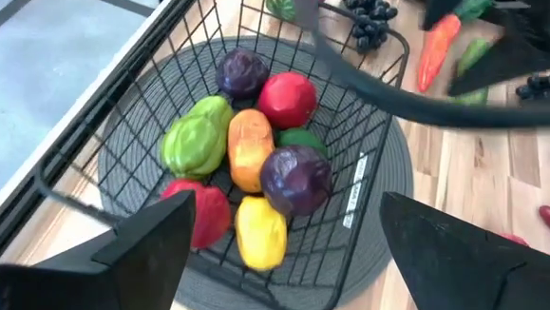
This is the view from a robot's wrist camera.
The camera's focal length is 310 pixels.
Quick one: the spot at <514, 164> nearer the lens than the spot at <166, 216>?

Nope

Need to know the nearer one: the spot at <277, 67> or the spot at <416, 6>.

The spot at <277, 67>

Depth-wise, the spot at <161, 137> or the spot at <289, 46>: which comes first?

The spot at <161, 137>

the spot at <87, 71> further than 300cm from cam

Nope

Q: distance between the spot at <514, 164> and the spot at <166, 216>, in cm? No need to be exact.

47cm

